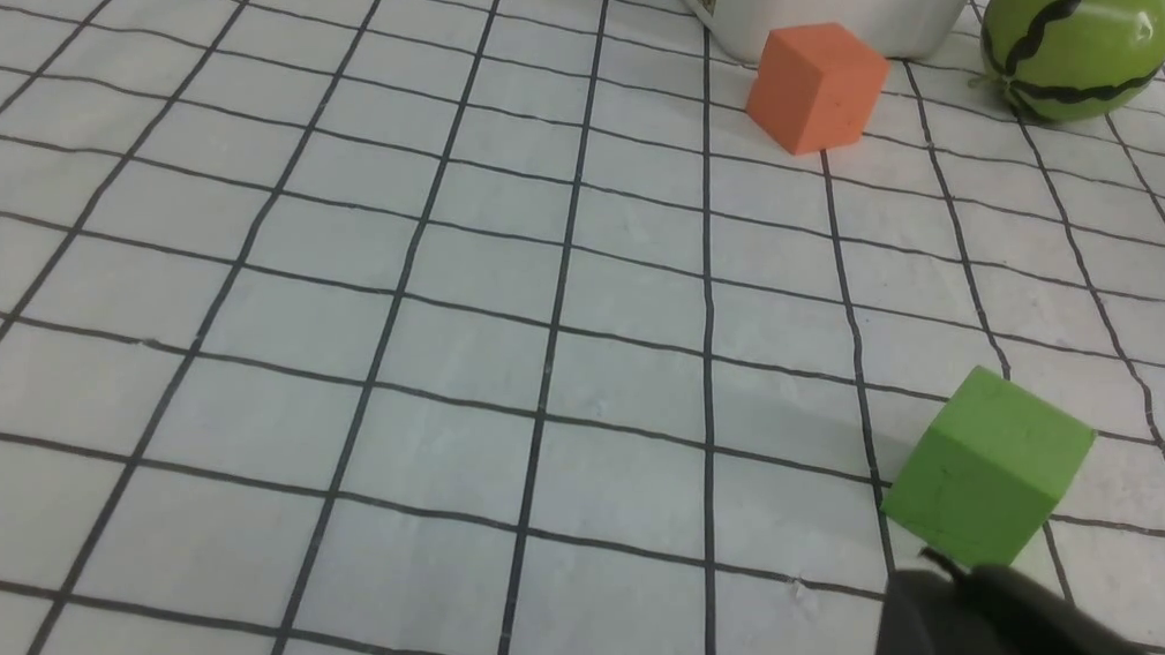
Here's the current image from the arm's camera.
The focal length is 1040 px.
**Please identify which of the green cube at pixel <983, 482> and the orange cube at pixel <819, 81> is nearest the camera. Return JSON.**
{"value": "green cube"}

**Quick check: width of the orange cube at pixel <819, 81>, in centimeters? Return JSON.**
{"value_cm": 4.6}

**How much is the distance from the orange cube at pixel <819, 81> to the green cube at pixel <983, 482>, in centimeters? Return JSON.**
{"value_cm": 18.2}

